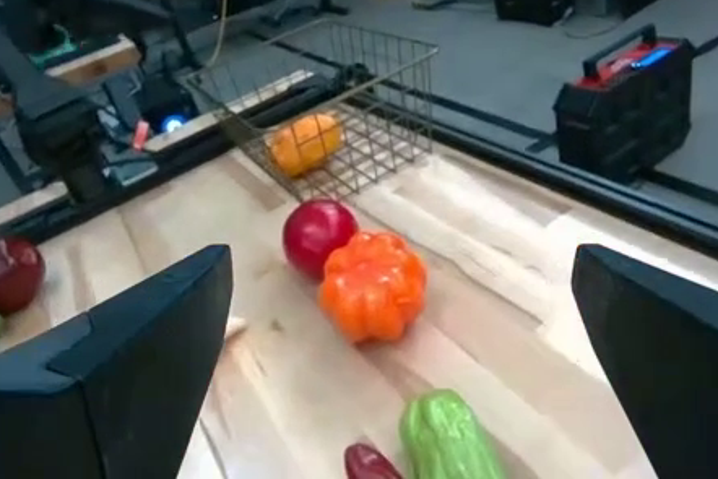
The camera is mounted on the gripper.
Along the hand's own axes, what displacement gets it to the red chili at pixel (x=363, y=455) in inches? Return JSON. Use signs: + is left and down and forward. Answer: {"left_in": 0.5, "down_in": 7.3, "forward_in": 4.7}
How far would my fingertips travel in a straight line to get to the green vegetable at pixel (x=445, y=440) in inches? Return JSON. Answer: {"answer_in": 7.9}
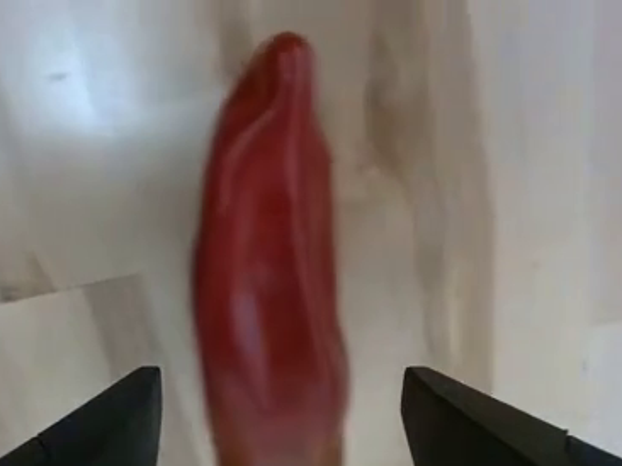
How far would my fingertips travel in a straight line to get to the red pepper at pixel (x=274, y=359) in inches? Return JSON. Answer: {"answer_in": 1.1}
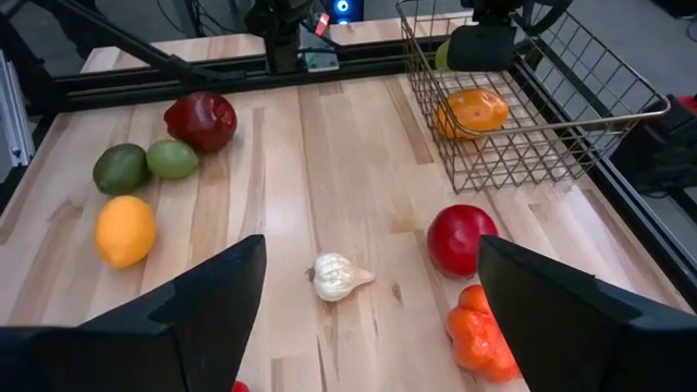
How far would my fingertips travel in a straight line to get to the red fruit at pixel (x=463, y=222) in inches? Return JSON. Answer: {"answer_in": 9.7}
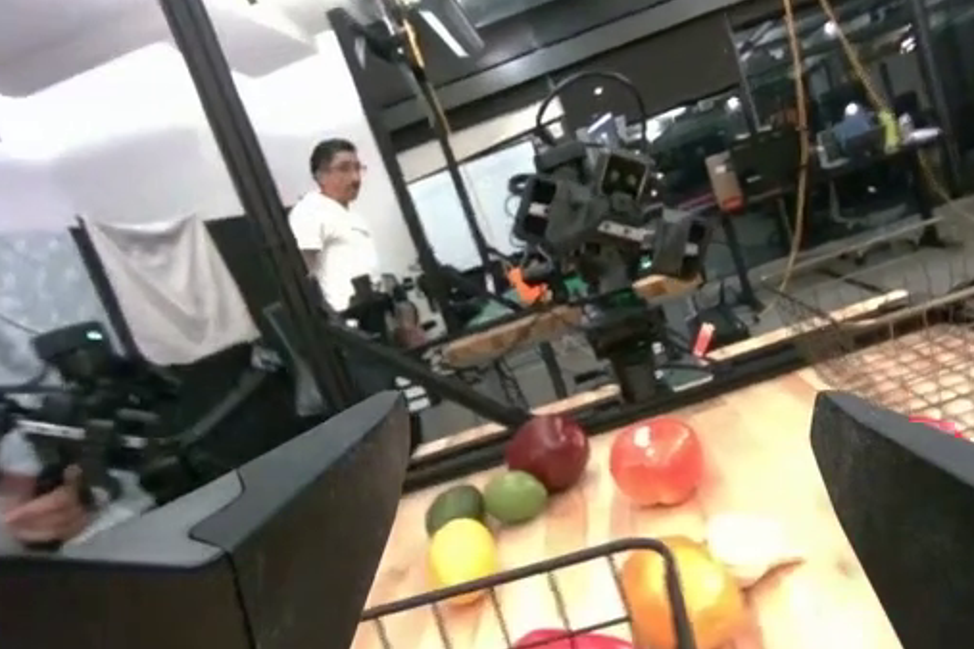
How far would my fingertips travel in a straight line to get to the tomato at pixel (x=657, y=450) in inches? Return JSON. Answer: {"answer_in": 17.0}
